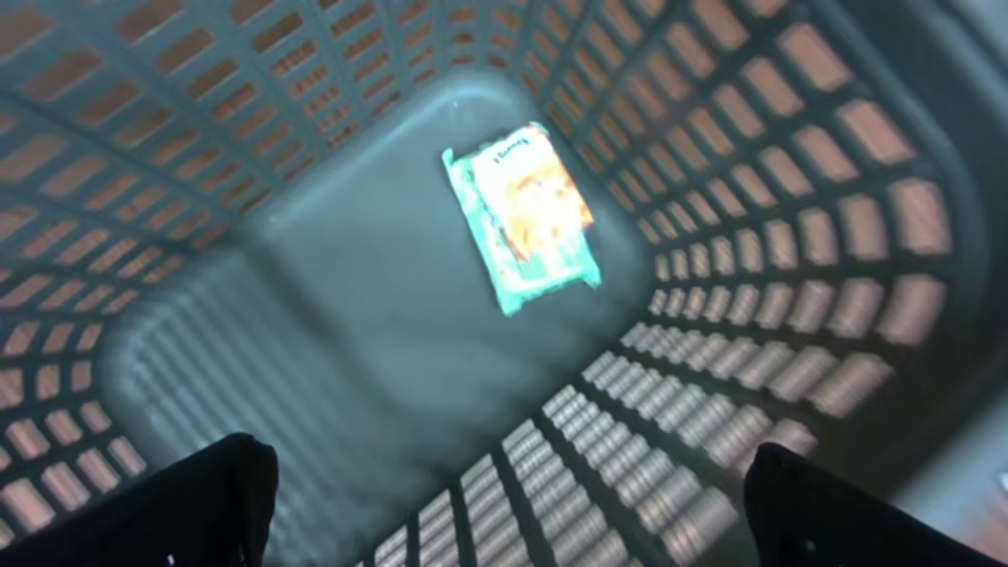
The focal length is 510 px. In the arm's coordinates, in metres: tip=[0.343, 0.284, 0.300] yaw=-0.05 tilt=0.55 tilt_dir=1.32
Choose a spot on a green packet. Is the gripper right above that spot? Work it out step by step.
Green packet: at (558, 266)
Going straight down, the gripper lands at: (457, 363)
Error right in the image ≈ 0.065 m
Error up in the image ≈ 0.066 m
Image right, in the arm's axes = (cos(yaw), sin(yaw)) = (cos(-0.05), sin(-0.05)) = (0.999, -0.050)
Image up, in the arm's axes = (-sin(yaw), cos(yaw)) = (0.050, 0.999)
Move = error right × image right + error up × image up = 0.065 × (0.999, -0.050) + 0.066 × (0.050, 0.999) = (0.068, 0.063) m
Target = tip + move = (0.343, 0.284) + (0.068, 0.063) = (0.411, 0.347) m
Distance to move = √(0.068² + 0.063²) = 0.093 m
Lined up (within 0.02 m)? 0.093 ≥ 0.02, so no
